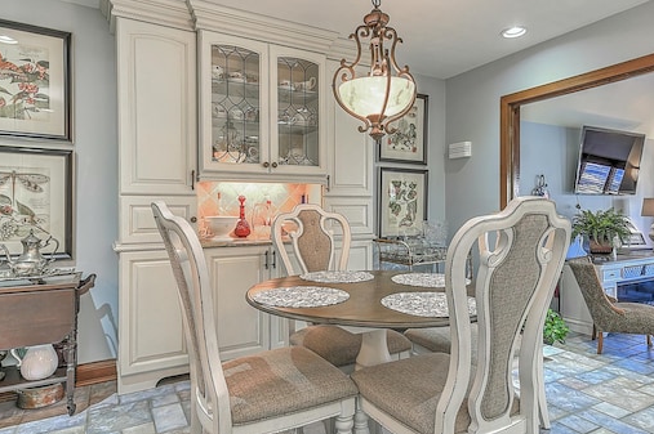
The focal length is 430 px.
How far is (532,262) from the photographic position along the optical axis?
1275mm

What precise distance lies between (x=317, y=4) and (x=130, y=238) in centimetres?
192

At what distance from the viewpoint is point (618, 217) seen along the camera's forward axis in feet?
13.9

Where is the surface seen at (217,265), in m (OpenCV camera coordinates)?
(-0.72, 0.33, 2.89)

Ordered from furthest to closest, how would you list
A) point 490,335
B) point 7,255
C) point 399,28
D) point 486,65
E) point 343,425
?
point 486,65
point 399,28
point 7,255
point 343,425
point 490,335

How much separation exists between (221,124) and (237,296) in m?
1.19

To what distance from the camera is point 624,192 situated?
5.00 metres

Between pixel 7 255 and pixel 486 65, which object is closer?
pixel 7 255

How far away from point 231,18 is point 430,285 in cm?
218

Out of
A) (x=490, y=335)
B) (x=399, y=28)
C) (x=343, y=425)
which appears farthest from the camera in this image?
(x=399, y=28)

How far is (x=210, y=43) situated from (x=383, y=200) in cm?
200

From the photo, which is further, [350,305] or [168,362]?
[168,362]

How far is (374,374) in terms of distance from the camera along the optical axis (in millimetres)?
1626

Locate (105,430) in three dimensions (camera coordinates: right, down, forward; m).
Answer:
(-1.13, 1.10, 2.27)

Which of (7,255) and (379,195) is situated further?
(379,195)

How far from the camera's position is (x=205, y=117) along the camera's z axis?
2869 millimetres

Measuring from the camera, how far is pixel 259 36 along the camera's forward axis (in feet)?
9.93

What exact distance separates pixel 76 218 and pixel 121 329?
787 millimetres

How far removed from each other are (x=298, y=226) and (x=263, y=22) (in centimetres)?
149

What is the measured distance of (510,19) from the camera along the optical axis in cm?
292

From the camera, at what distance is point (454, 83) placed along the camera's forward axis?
13.8 feet

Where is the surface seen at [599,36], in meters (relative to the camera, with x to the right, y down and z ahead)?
(1.91, -1.27, 2.88)

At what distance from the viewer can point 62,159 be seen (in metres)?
2.80
